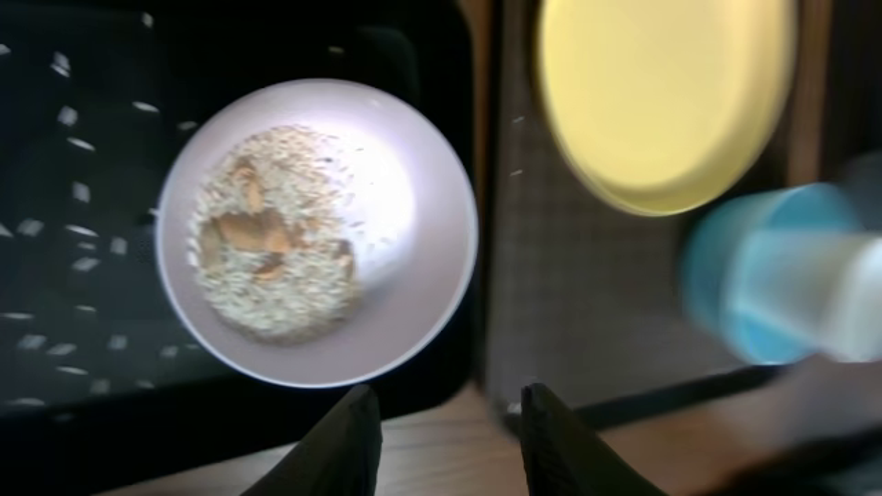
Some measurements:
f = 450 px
### Toward the white scrap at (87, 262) in the image: is the pale-yellow plate at (666, 70) moved up or down?
Down

### Moving the white scrap toward the pale-yellow plate at (666, 70): is that a move to the left or to the right in this view?
Right

### Relative to where the white scrap is, is the pale-yellow plate at (666, 70) closer to the lens or farther from it?
Farther

